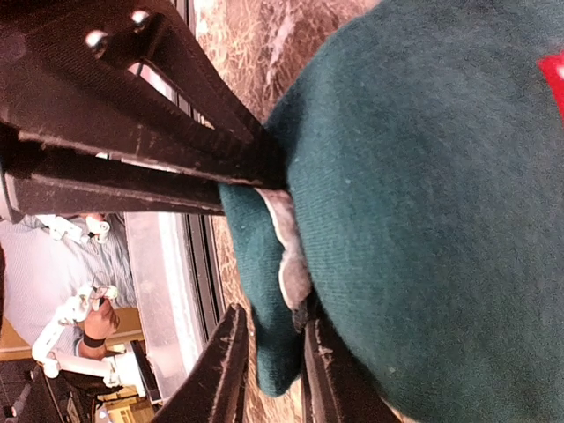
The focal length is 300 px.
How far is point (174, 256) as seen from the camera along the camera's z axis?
22.5 cm

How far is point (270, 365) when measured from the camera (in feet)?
0.26

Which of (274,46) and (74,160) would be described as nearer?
(74,160)

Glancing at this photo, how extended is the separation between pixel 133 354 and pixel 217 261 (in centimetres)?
84.9

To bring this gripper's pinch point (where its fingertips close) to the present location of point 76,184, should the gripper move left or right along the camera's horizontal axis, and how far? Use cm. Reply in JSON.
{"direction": "left", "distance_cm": 5.0}

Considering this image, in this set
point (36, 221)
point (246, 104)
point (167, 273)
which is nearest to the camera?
point (246, 104)

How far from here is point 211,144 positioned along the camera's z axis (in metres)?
0.07

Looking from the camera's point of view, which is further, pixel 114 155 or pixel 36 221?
pixel 36 221

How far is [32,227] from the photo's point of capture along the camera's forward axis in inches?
29.89

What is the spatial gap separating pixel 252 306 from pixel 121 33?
8.4 centimetres

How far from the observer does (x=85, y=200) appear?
7.1 centimetres

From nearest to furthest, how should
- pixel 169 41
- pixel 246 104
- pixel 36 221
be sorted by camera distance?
pixel 169 41 < pixel 246 104 < pixel 36 221

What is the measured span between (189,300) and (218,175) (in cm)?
16.0

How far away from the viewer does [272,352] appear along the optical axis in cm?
7.8

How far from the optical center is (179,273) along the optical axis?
220 millimetres

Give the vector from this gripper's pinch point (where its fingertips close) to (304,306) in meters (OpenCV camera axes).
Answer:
(0.007, -0.005, -0.003)

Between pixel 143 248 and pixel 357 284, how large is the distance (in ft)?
1.24

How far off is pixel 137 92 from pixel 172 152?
1.6 cm

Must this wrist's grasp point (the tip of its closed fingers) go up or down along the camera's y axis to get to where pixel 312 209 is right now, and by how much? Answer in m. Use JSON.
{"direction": "up", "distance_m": 0.031}

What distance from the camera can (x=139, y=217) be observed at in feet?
1.27

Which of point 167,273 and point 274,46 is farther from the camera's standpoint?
point 167,273

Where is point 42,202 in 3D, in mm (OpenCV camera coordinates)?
(-63, -3, 66)

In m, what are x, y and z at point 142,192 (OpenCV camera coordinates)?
(-0.034, -0.005, 0.074)

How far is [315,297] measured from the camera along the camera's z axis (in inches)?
3.04

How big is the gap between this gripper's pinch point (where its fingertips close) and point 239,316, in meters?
0.01

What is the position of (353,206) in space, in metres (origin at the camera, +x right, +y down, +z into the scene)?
(0.016, -0.001, 0.060)

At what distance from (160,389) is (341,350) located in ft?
1.99
